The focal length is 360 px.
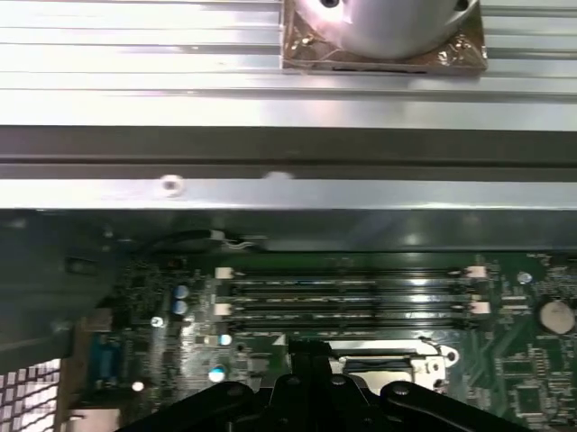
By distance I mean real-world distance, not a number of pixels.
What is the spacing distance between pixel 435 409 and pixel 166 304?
16.5cm

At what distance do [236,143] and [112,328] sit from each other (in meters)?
0.16

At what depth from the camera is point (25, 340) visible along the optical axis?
139 mm

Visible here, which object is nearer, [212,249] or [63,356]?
[63,356]

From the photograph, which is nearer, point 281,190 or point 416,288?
point 281,190

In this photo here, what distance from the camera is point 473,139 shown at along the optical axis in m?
0.08

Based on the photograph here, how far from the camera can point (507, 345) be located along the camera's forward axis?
0.22 metres

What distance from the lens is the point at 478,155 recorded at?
0.08m

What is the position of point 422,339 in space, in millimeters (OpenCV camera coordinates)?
(82, 72, 216)

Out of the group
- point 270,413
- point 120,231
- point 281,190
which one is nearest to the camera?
point 281,190

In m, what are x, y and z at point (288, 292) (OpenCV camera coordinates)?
(0.001, 0.044, 0.220)

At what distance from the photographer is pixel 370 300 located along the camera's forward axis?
0.22 metres

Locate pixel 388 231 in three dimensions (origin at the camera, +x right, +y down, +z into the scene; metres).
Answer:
(0.049, 0.005, 0.174)

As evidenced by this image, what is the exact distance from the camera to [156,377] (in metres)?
0.21

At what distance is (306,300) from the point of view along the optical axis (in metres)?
0.22

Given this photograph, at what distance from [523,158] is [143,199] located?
0.279ft

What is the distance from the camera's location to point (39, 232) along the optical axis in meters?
0.12

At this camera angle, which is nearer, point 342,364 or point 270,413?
point 270,413

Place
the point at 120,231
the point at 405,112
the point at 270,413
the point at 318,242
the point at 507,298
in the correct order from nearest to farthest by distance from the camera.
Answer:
1. the point at 270,413
2. the point at 120,231
3. the point at 318,242
4. the point at 507,298
5. the point at 405,112

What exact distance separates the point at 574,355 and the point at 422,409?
0.599ft

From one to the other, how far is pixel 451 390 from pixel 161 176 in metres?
0.22

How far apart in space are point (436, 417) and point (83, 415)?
0.17m

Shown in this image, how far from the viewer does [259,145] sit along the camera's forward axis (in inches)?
3.11
